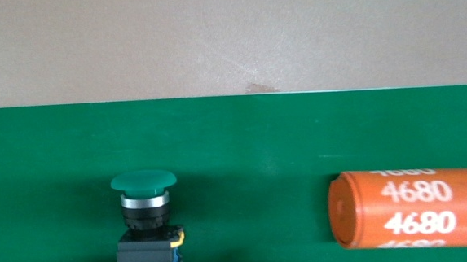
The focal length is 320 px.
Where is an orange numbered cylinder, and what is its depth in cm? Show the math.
Location: (402, 208)
Endpoints: (396, 170), (398, 246)
Size in pixels = sqrt((398 - 396)**2 + (246 - 170)**2) = 76 px
Real size ~ 4.3 cm
Depth = focal length * real size / size in pixels = 320 * 4.3 / 76 = 18.1 cm
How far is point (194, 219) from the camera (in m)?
0.205
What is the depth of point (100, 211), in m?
0.206
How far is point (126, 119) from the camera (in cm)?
19.9
